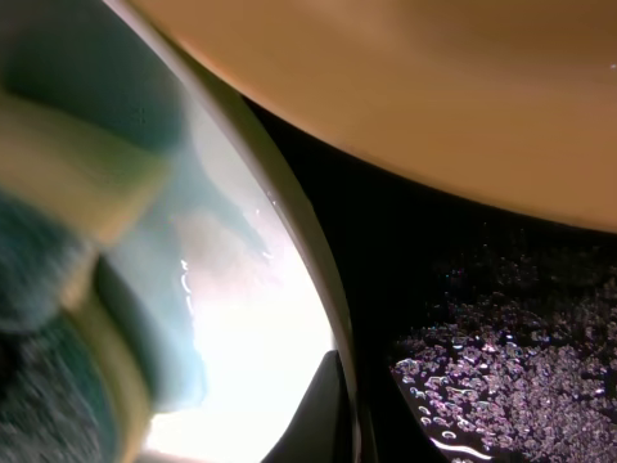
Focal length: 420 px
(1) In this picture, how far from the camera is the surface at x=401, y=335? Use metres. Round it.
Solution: Somewhere near 0.09 m.
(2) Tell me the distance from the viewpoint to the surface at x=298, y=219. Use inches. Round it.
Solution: I'd say 3 in.
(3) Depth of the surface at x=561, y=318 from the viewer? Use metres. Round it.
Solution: Estimated at 0.07 m.
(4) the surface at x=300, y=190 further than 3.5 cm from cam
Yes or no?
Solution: Yes.
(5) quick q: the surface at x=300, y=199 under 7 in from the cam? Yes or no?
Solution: Yes.
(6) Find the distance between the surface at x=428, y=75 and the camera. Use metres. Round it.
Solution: The surface at x=428, y=75 sits about 0.06 m away.
